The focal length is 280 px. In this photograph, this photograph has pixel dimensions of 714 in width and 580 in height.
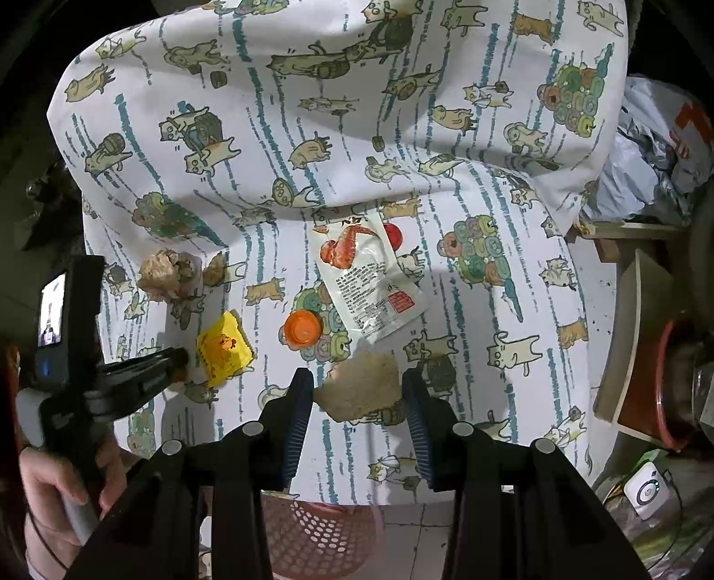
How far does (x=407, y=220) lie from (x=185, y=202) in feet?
0.672

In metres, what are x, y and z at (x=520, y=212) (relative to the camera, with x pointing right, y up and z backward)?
(0.166, 0.080, -0.243)

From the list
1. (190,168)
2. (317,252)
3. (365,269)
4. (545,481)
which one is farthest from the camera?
(317,252)

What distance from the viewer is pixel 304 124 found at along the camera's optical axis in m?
0.207

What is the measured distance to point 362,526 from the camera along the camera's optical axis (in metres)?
0.357

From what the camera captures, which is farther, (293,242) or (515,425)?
(293,242)

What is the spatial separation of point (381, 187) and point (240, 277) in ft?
0.544

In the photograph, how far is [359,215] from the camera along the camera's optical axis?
0.276 m

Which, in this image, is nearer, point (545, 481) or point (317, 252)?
point (545, 481)

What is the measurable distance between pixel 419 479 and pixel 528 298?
0.180 meters

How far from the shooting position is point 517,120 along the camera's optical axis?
0.198m

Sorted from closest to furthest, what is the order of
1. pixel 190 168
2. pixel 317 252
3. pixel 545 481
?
pixel 545 481 < pixel 190 168 < pixel 317 252

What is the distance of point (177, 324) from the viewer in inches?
10.50

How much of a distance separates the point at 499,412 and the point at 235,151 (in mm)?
288

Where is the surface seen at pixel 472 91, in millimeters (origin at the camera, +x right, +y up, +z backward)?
(103, 181, -190)

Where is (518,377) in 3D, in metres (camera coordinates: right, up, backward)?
(0.134, -0.071, -0.196)

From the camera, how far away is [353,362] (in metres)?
0.123

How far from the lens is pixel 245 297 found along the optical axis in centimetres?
26.4

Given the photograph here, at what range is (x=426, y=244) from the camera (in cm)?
25.4

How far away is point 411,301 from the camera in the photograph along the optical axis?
0.770 feet

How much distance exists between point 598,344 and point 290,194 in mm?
497

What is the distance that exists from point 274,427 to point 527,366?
8.16 inches
